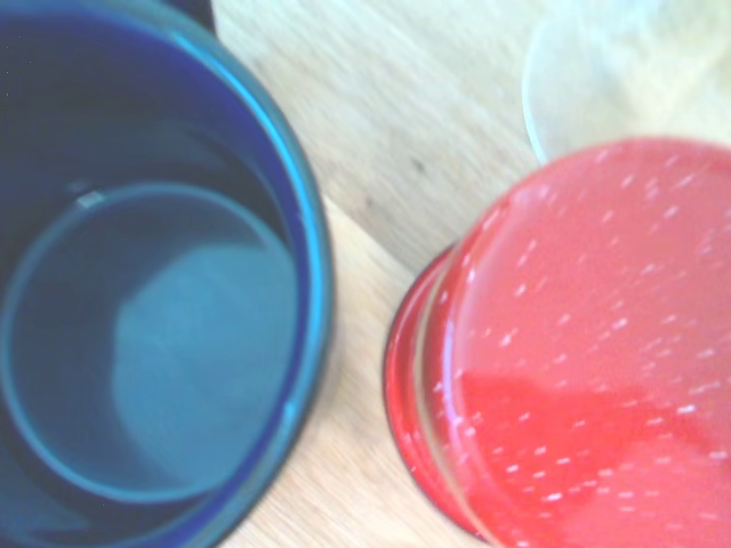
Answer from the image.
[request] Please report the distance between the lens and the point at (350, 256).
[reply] 0.20 metres
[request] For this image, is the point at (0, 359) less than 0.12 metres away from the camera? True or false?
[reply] False
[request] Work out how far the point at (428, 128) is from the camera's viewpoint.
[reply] 0.20 metres
